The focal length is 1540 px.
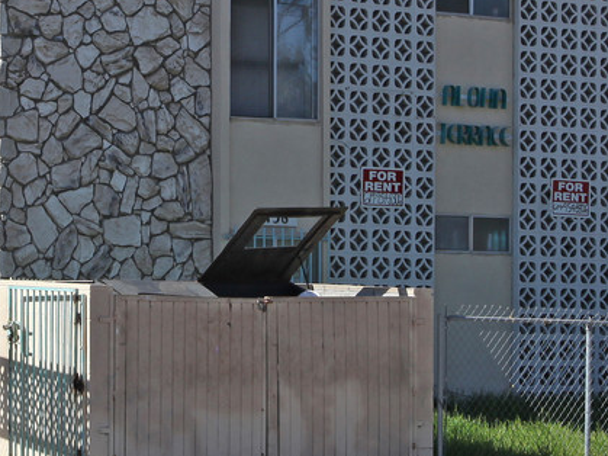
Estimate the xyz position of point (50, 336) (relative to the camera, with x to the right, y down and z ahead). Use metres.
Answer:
(-2.21, 0.95, 13.39)

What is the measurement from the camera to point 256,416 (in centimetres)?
1380

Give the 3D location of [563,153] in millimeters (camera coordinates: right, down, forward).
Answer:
(3346, -992, 20844)

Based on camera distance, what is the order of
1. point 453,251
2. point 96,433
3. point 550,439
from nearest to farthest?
point 96,433 → point 550,439 → point 453,251

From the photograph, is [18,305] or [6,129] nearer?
[18,305]

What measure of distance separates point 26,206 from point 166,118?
205 cm

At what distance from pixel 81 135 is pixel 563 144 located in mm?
6951

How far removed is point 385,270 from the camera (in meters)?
19.4

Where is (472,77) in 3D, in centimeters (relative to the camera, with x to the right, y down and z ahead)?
(212, -192, 2010)

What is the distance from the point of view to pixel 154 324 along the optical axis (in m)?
13.2

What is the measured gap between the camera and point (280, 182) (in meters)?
18.6

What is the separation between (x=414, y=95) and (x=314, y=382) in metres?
6.41

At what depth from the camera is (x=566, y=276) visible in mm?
20870

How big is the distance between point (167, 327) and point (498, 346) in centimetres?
783

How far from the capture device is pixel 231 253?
47.2 ft

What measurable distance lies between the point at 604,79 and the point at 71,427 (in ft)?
34.9

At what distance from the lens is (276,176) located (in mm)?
18541

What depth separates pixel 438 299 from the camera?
19928 mm

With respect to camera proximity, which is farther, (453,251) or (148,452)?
(453,251)

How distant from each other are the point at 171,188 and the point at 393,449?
181 inches

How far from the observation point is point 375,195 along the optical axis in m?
19.3

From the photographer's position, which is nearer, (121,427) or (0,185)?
(121,427)

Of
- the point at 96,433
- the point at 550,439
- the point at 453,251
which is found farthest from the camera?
the point at 453,251
